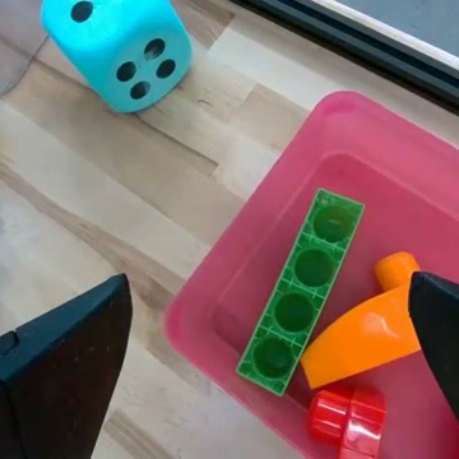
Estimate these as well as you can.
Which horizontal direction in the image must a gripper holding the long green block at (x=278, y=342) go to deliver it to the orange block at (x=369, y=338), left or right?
right
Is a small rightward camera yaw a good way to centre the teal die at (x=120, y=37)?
no
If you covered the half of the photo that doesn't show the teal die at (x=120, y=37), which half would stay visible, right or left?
left
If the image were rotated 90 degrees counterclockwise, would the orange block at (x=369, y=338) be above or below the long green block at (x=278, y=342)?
above
